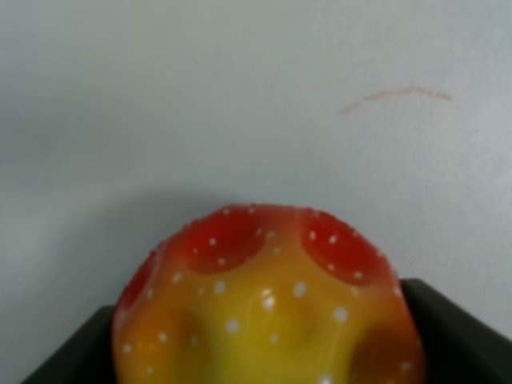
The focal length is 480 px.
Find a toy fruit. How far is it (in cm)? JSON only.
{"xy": [268, 313], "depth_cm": 7.6}
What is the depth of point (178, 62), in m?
0.13
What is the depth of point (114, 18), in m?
0.13
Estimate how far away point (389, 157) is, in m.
0.13
